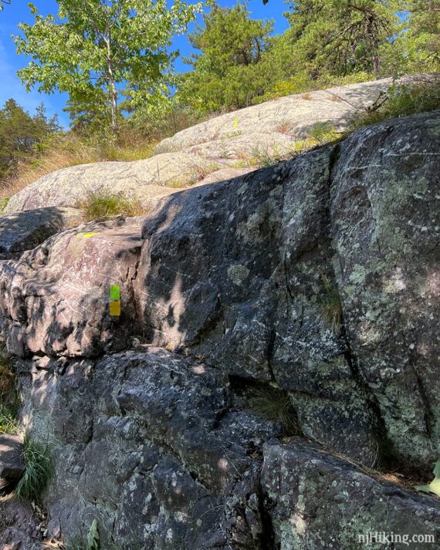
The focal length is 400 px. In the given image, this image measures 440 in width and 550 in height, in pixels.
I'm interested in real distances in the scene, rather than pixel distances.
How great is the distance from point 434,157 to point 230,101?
18435mm

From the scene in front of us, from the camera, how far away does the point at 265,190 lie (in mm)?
3428

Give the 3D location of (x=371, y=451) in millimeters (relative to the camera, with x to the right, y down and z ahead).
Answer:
(890, 1037, 2373)

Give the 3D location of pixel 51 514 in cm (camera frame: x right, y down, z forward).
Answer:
(-164, 233, 393)

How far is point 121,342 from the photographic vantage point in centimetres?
407

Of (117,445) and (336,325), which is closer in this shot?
(336,325)

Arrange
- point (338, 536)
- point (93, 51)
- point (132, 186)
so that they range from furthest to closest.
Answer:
point (93, 51)
point (132, 186)
point (338, 536)

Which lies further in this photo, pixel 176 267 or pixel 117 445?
pixel 176 267

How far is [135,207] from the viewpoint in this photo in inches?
240

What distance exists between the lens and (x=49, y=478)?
4078 millimetres

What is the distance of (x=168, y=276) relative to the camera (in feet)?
13.3

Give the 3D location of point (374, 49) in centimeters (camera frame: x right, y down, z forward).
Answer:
(298, -436, 783)

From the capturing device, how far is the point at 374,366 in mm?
2383

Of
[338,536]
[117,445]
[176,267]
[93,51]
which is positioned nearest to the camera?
[338,536]

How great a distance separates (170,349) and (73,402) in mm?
1133

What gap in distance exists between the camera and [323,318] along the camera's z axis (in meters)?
2.72

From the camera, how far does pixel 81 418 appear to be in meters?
3.86

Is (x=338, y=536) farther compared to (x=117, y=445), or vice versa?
(x=117, y=445)

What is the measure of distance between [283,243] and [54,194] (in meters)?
6.22

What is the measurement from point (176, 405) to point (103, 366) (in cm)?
110

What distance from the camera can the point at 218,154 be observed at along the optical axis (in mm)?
7637

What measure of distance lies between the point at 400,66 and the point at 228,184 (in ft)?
17.1

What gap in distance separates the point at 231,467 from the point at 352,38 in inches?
328
